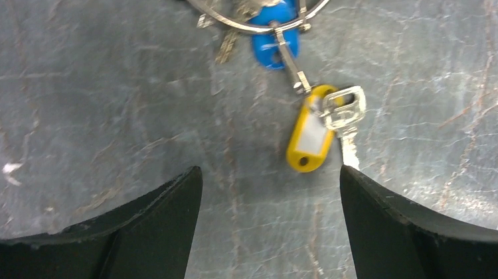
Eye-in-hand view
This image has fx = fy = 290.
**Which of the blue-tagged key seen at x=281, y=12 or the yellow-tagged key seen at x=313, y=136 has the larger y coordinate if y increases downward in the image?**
The yellow-tagged key

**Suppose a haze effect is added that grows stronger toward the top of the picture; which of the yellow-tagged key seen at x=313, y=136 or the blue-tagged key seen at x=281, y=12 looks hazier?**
The blue-tagged key

